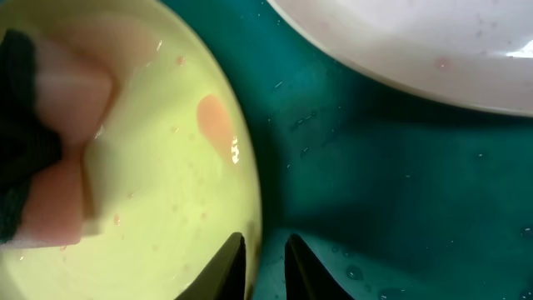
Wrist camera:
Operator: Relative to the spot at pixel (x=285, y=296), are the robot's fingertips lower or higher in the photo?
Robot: higher
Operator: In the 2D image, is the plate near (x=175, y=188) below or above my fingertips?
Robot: above
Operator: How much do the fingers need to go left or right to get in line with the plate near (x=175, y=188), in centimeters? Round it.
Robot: left 4 centimeters
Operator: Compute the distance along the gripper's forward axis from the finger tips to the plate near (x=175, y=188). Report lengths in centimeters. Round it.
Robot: 3 centimeters
